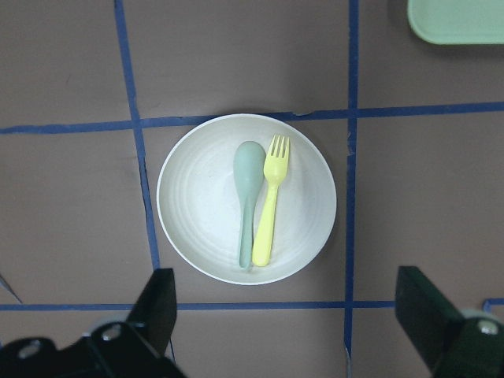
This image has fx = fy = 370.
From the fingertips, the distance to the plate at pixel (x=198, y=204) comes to 29.1 centimeters.
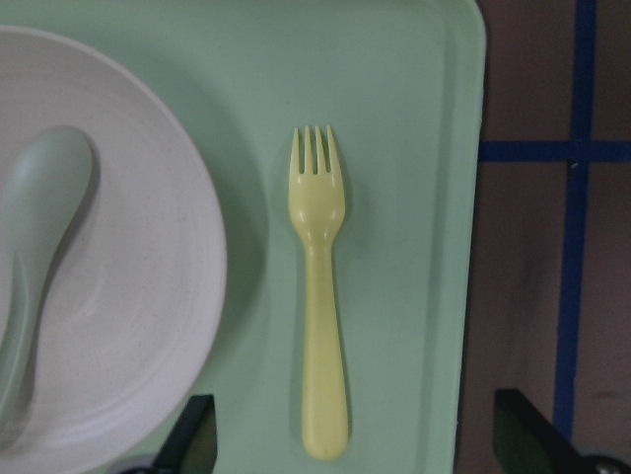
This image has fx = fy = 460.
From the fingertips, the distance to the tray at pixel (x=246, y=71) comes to 16.4 centimeters.
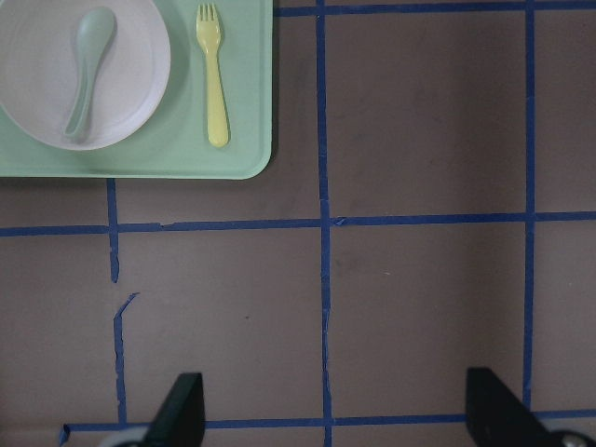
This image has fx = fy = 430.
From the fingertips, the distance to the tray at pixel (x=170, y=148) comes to 39.4 centimeters.
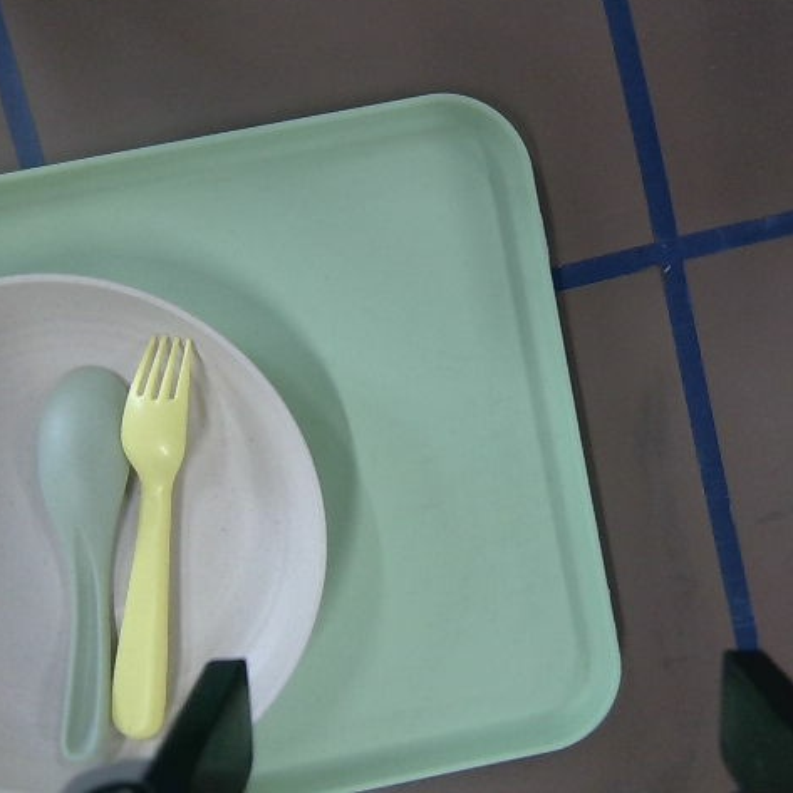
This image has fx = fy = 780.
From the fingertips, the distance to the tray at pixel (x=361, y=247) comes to 19.2 centimeters.
